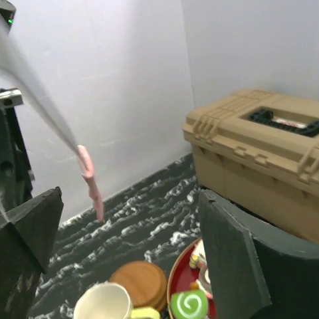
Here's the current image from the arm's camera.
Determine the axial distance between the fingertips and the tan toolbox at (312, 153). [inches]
8.5 in in the pointing direction.

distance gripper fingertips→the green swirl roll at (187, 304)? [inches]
15.0 in, roughly.

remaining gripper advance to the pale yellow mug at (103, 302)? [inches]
1.2 in more.

